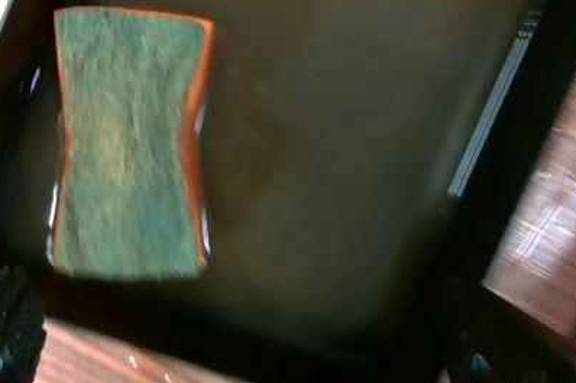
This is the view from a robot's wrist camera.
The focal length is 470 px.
What is the real-world size of the sponge @ [133, 54] at its longest? Measure in centimeters. Tell me briefly.
=> 9.1 cm end to end.
The sponge @ [133, 54] width? Measure in centimeters. Tell me briefly.
=> 4.2 cm wide.
distance from camera to the sponge @ [133, 54]? Measure in centimeters. Tell me briefly.
=> Looks like 15.3 cm.
